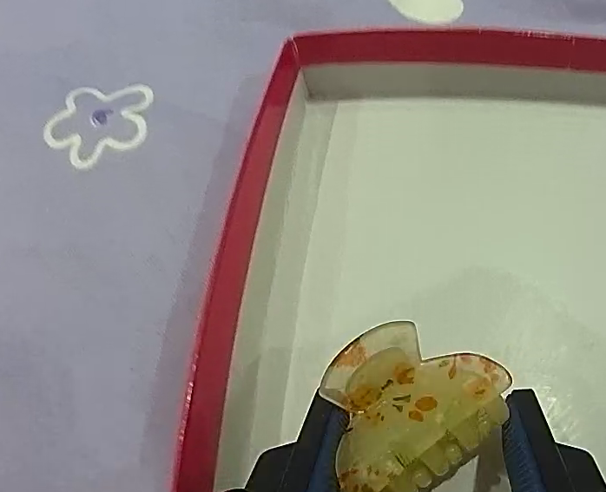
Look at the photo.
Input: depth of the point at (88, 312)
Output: 0.149 m
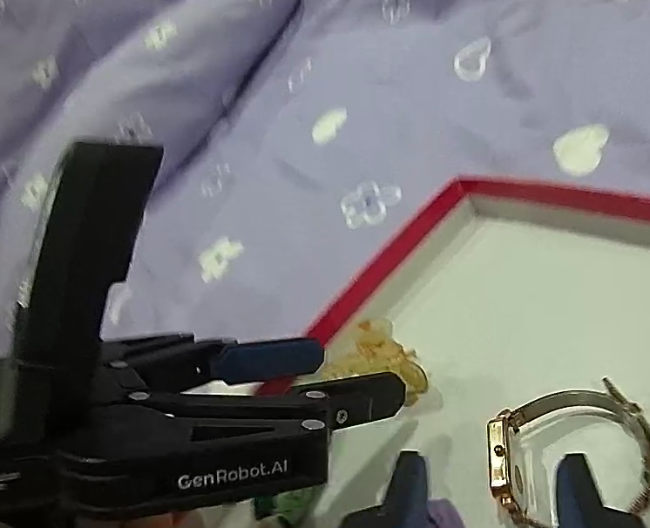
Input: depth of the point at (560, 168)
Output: 0.296 m
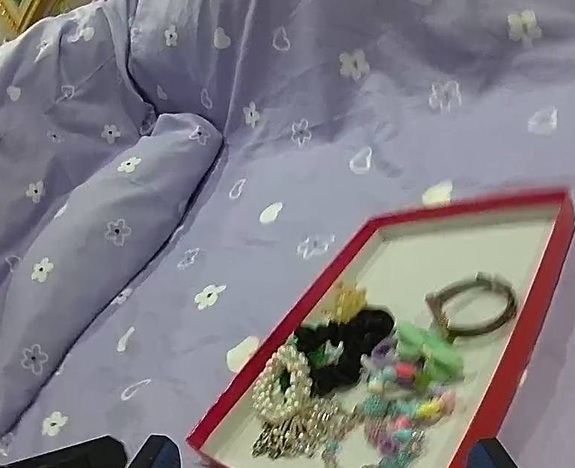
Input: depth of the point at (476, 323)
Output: 0.284 m
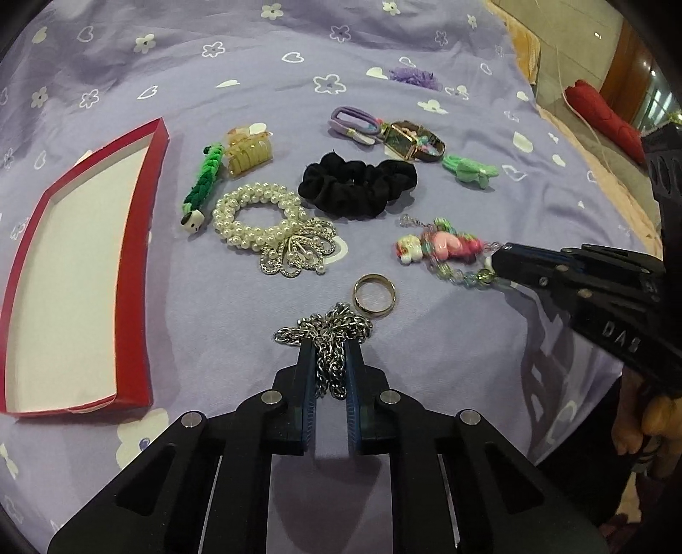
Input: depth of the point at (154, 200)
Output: 0.179 m
